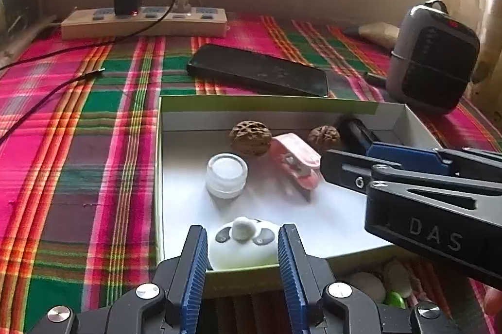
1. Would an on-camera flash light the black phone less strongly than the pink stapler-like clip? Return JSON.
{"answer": "yes"}
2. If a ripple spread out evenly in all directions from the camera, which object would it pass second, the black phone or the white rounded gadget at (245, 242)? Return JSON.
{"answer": "the black phone"}
